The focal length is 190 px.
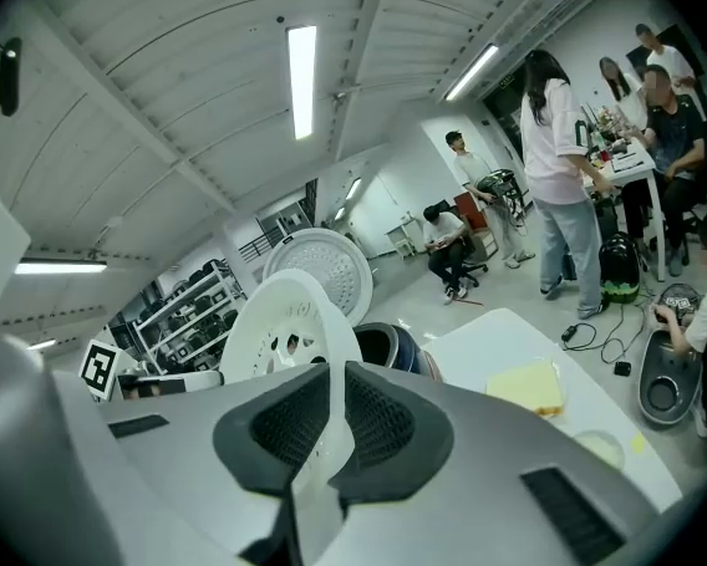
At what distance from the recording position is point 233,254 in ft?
8.948

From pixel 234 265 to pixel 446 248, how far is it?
10.320ft

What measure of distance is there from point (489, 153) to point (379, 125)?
7.029 feet

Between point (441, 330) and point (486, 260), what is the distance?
4.723ft

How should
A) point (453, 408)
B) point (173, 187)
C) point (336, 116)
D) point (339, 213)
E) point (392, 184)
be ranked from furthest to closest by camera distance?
1. point (339, 213)
2. point (392, 184)
3. point (336, 116)
4. point (173, 187)
5. point (453, 408)

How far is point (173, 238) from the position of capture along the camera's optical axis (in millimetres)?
2339

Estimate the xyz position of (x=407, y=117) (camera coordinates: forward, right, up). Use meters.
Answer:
(2.437, 0.961, 2.735)

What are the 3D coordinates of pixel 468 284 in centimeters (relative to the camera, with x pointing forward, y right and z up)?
(214.6, 141.6, -3.1)

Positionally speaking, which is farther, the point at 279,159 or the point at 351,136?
the point at 351,136

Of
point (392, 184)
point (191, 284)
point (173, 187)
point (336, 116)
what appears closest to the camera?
point (173, 187)

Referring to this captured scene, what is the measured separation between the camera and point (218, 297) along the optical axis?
2457 millimetres

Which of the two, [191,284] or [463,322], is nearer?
[463,322]

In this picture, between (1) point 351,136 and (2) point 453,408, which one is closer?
(2) point 453,408

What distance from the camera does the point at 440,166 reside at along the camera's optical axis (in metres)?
2.638

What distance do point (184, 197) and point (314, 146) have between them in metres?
2.088

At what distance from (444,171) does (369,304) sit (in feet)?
10.589

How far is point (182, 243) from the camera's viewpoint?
8.134ft

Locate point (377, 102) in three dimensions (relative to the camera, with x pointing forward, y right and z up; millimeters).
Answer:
(2084, 413, 2651)

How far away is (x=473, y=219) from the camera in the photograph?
2644mm

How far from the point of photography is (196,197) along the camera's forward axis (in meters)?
1.942

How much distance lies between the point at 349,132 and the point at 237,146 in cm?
181.1

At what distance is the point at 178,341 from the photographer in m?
2.361

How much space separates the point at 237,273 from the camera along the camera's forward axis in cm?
275.6
